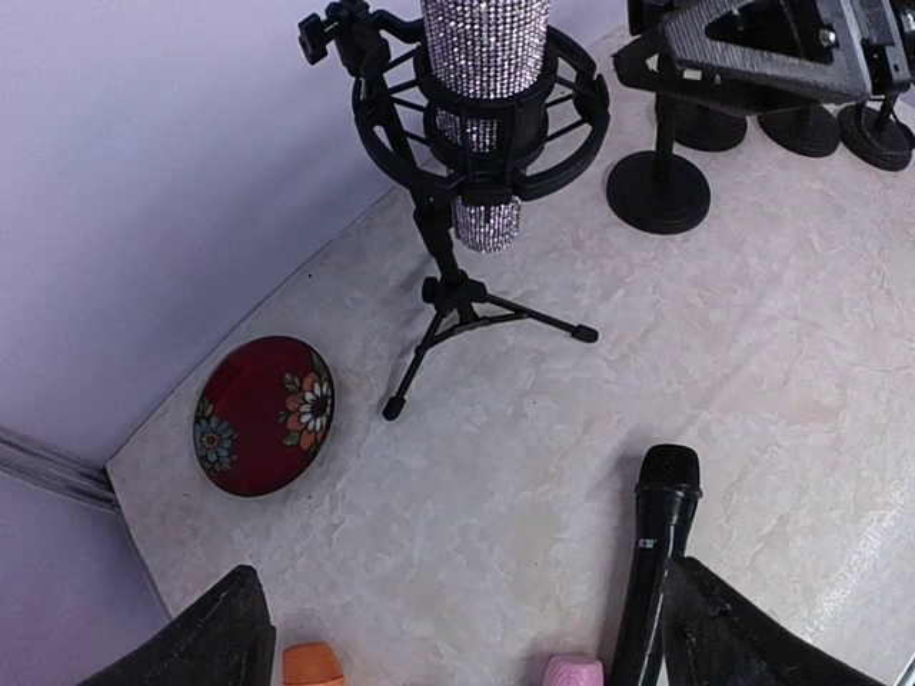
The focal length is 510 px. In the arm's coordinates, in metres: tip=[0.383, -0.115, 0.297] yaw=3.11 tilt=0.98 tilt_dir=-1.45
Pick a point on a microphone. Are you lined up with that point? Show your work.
Microphone: at (668, 493)
Going straight down, the gripper lands at: (551, 595)
Offset right in the picture ≈ 0.088 m
Offset up in the picture ≈ 0.060 m
Picture right, in the arm's axes = (cos(yaw), sin(yaw)) = (cos(3.11), sin(3.11)) = (-1.000, 0.032)
Picture up, in the arm's axes = (-sin(yaw), cos(yaw)) = (-0.032, -1.000)
Move = offset right × picture right + offset up × picture up = 0.088 × (-1.000, 0.032) + 0.060 × (-0.032, -1.000) = (-0.090, -0.057) m
Target = tip + move = (0.383, -0.115) + (-0.090, -0.057) = (0.293, -0.172) m
Distance to move = √((-0.090)² + (-0.057)²) = 0.107 m
Lined up (within 0.02 m)? 0.107 ≥ 0.02, so no
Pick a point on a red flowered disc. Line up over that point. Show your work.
Red flowered disc: at (265, 406)
Going straight down, the gripper lands at: (551, 595)
Offset right in the picture ≈ -0.254 m
Offset up in the picture ≈ 0.173 m
Picture right, in the arm's axes = (cos(yaw), sin(yaw)) = (cos(3.11), sin(3.11)) = (-1.000, 0.032)
Picture up, in the arm's axes = (-sin(yaw), cos(yaw)) = (-0.032, -1.000)
Move = offset right × picture right + offset up × picture up = -0.254 × (-1.000, 0.032) + 0.173 × (-0.032, -1.000) = (0.248, -0.181) m
Target = tip + move = (0.383, -0.115) + (0.248, -0.181) = (0.631, -0.296) m
Distance to move = √(0.248² + (-0.181)²) = 0.307 m
Already lined up (within 0.02 m)? 0.307 ≥ 0.02, so no
